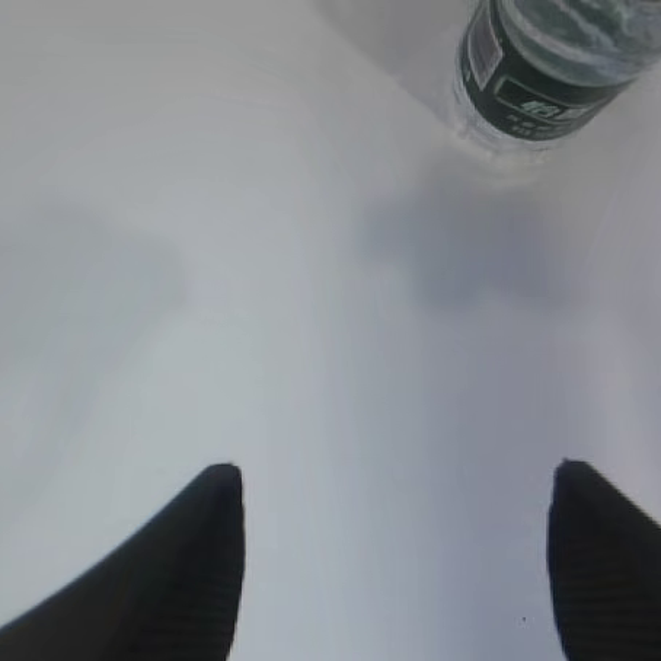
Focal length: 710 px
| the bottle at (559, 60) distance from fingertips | 0.14m |
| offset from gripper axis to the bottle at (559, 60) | right by 0.05m and up by 0.07m |
